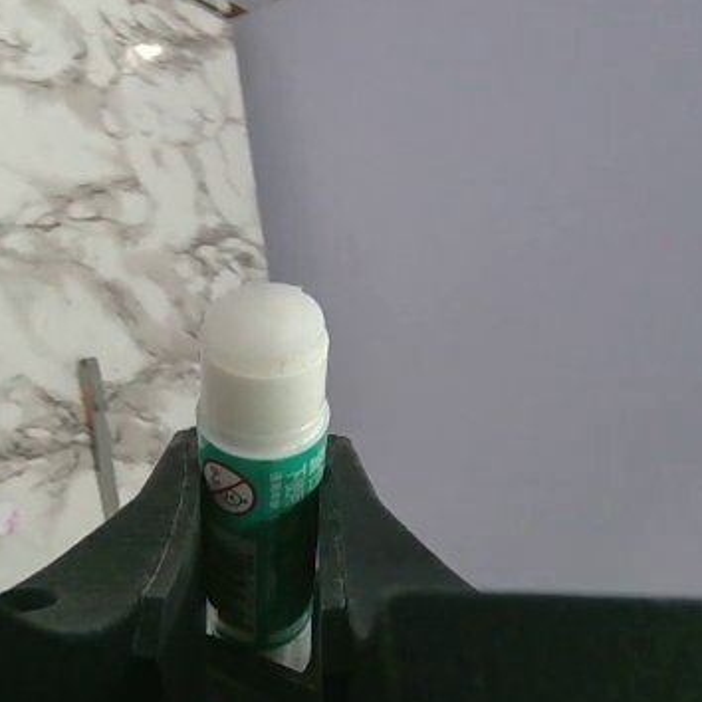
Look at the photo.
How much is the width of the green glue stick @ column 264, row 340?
Roughly 0.018 m.
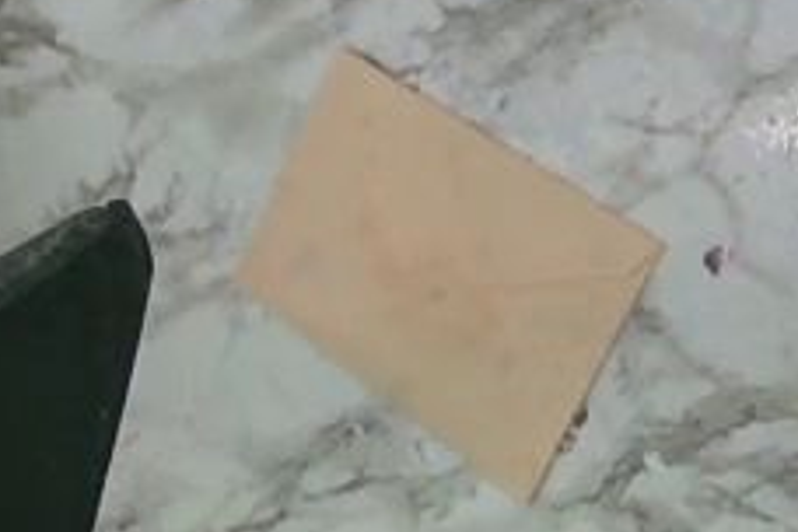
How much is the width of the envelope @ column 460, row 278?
Roughly 0.109 m.
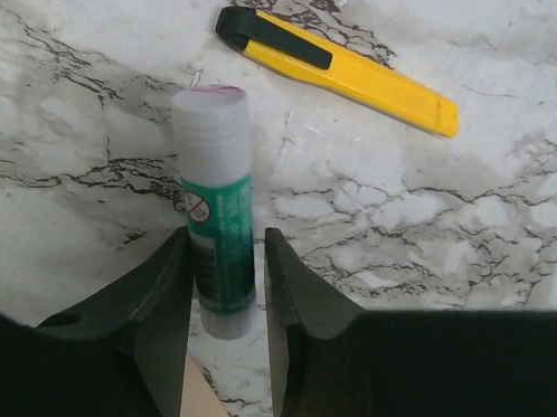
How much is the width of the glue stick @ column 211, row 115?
Roughly 0.018 m.
